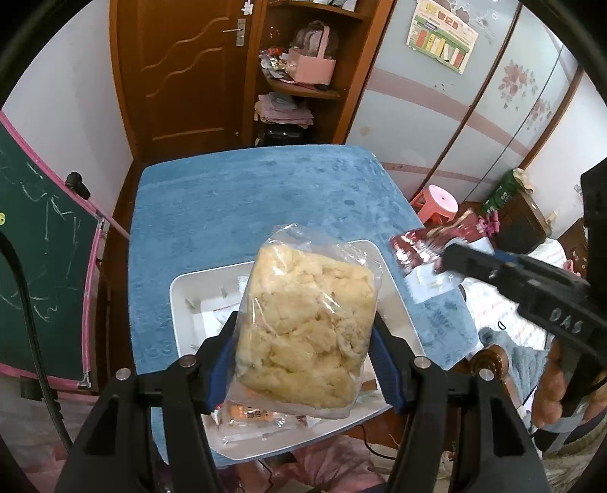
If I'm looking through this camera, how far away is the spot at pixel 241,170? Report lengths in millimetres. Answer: 523 mm
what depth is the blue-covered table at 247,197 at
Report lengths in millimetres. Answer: 481 mm
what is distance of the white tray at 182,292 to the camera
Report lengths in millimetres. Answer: 296 mm
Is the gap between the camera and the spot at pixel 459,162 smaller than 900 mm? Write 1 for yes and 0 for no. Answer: 0
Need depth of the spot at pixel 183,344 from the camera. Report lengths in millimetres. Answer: 252 mm
